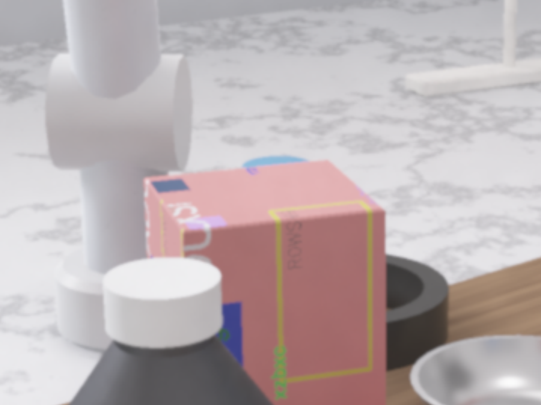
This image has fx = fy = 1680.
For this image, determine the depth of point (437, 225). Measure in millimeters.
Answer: 956 millimetres.
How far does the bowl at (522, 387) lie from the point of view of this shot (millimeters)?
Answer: 727 millimetres.
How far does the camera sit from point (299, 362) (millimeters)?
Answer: 585 millimetres.
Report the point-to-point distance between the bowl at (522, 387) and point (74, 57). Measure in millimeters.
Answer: 247 millimetres.
